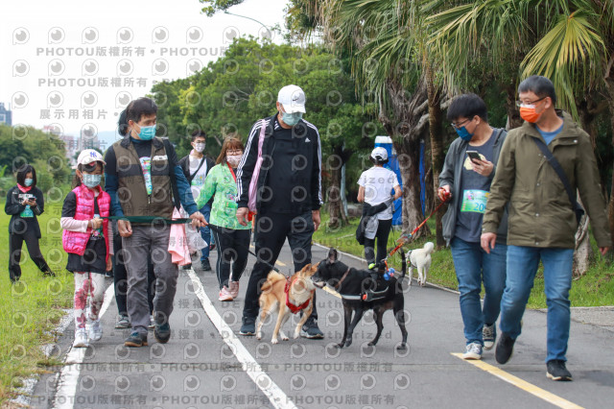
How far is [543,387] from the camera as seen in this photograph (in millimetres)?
10830

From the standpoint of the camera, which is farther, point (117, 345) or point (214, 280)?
point (214, 280)

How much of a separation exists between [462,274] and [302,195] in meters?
2.62

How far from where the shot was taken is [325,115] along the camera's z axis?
51023mm

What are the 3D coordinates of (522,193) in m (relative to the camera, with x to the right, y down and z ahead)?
(1.63, -0.08, 11.46)

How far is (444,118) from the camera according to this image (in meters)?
49.0

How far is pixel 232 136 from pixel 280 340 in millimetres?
6204

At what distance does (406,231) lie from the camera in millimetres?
40503

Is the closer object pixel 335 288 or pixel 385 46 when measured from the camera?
pixel 335 288

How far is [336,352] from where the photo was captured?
13367mm

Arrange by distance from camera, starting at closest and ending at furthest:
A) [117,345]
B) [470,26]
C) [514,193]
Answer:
[514,193] → [117,345] → [470,26]

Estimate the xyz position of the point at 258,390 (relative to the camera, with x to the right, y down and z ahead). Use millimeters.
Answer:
(-345, 1322, 10791)

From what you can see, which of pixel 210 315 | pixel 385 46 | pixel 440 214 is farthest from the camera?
pixel 440 214

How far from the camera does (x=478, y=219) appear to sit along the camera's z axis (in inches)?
493

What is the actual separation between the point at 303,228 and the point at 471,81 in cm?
1364

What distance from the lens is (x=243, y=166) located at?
14790 mm

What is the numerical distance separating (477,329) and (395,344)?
161 centimetres

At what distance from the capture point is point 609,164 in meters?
48.0

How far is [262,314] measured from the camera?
48.4ft

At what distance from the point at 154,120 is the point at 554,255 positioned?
14.7ft

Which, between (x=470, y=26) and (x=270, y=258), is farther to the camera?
(x=470, y=26)

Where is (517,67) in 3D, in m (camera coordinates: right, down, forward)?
(3.43, -2.23, 24.68)

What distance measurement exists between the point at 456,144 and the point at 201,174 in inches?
529
